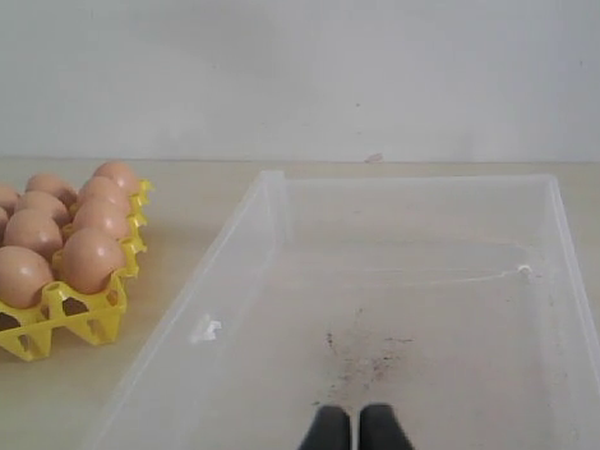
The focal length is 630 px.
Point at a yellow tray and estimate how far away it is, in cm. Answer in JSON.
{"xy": [22, 331], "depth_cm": 44.8}
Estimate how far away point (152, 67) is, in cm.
71.6
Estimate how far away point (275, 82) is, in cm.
68.1
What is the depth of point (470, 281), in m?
0.487
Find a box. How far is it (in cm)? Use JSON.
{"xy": [428, 297], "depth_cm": 47.4}
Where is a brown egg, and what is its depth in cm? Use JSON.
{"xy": [92, 255], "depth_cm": 47.0}
